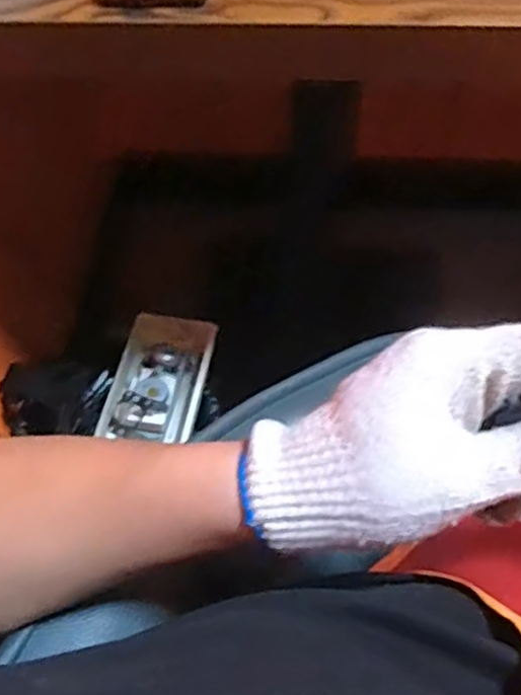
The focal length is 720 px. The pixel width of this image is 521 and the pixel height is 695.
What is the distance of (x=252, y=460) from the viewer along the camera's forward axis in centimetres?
30.4

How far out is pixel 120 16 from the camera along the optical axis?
50.1 centimetres

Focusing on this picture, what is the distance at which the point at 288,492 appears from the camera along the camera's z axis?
11.60 inches

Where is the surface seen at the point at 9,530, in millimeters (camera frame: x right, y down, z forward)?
(-116, 86, 323)

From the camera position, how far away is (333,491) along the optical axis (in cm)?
28.7

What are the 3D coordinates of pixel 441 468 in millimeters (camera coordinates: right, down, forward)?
(70, 49, 279)

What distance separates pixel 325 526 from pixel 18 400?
0.69 metres

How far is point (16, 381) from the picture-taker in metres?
0.90

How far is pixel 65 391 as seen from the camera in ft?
3.08

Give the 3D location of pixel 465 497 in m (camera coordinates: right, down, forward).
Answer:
(0.079, 0.060, 0.276)

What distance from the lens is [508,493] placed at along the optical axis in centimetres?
27.6

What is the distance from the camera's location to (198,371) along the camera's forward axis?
2.927 feet

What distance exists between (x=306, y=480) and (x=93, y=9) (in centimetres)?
37.0

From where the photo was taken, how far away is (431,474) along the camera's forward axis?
0.912 feet
